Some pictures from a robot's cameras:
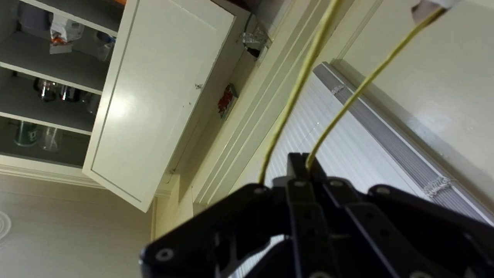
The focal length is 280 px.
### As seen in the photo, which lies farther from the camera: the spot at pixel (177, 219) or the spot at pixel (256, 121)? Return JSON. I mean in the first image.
{"answer": "spot at pixel (177, 219)"}

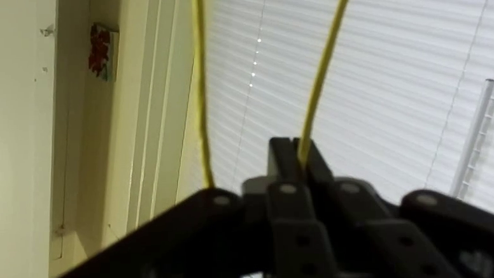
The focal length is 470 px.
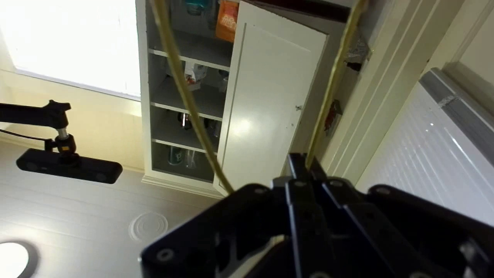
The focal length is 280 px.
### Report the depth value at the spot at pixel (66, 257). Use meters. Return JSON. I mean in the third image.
{"answer_m": 1.79}

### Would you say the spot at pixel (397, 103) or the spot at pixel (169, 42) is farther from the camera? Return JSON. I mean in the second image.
{"answer": "spot at pixel (169, 42)"}

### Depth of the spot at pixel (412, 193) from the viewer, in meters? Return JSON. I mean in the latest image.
{"answer_m": 0.71}

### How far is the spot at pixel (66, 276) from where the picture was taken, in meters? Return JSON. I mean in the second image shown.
{"answer_m": 0.09}

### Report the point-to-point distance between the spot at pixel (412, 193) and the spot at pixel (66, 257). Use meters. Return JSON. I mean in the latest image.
{"answer_m": 2.00}

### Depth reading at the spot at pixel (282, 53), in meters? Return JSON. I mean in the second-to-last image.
{"answer_m": 0.80}

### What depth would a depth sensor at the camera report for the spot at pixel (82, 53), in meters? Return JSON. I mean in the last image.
{"answer_m": 1.80}

